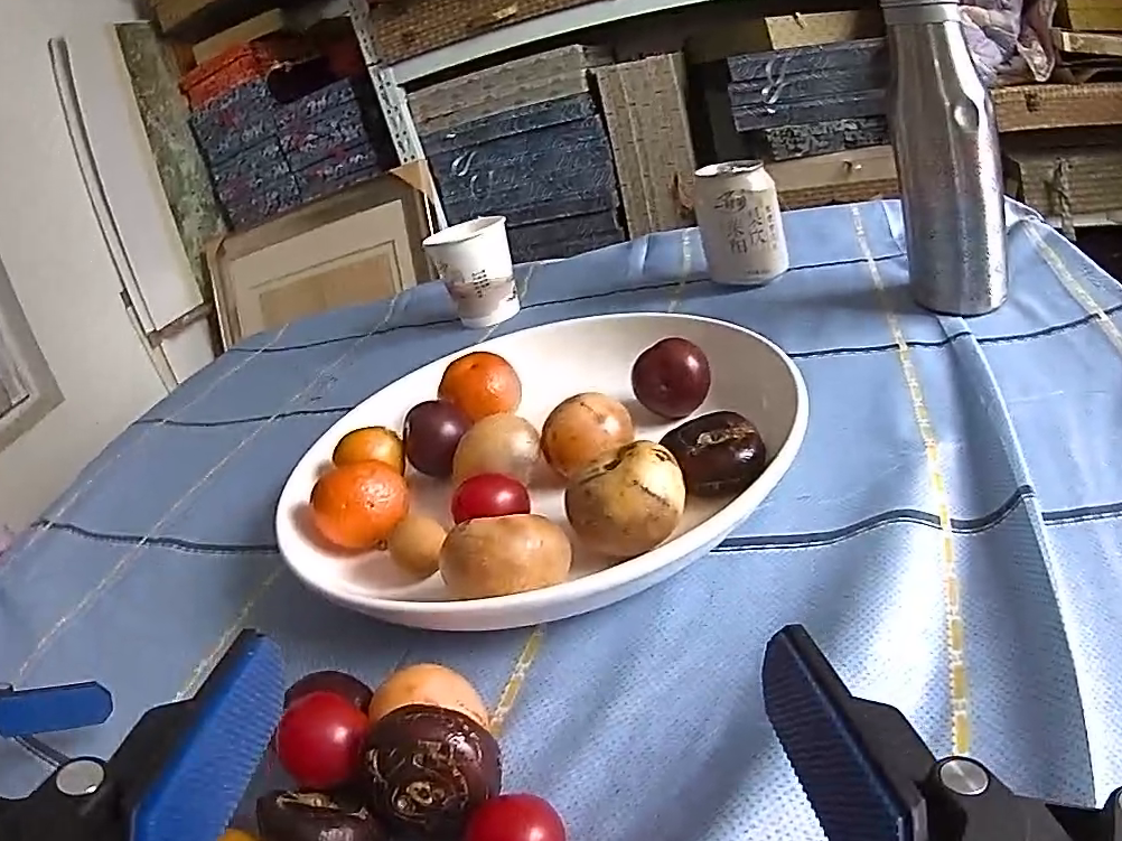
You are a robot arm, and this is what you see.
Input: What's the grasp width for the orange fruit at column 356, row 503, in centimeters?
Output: 4.4 cm
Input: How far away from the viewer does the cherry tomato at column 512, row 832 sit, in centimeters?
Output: 16.0 cm
